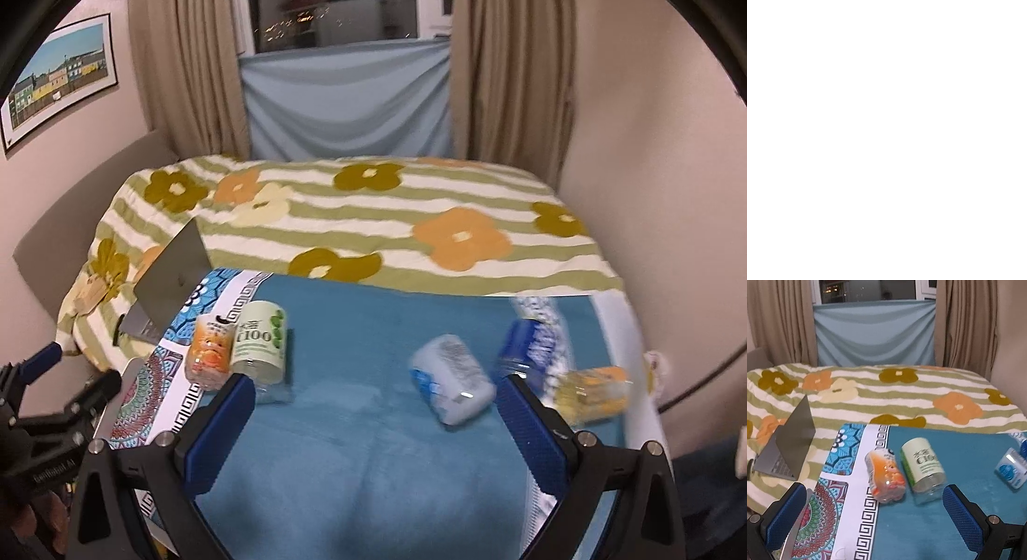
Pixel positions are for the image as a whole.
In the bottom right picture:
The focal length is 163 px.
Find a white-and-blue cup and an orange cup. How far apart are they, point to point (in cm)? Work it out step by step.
White-and-blue cup: pixel (1012, 467), depth ≈ 23.8 cm
Orange cup: pixel (885, 477), depth ≈ 24.9 cm
Difference in the image plane ≈ 26.6 cm
Depth difference = 24.9 - 23.8 = 1.1 cm
Straight-line distance = sqrt(difference in the image plane^2 + depth difference^2) = sqrt(26.6^2 + 1.1^2) = 26.6 cm
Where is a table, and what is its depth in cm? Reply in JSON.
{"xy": [916, 540], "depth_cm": 22.1}
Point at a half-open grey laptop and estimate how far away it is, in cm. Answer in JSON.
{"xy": [790, 445], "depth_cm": 50.5}
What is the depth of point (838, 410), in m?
0.824
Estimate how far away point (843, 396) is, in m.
0.907
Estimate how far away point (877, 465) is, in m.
0.273
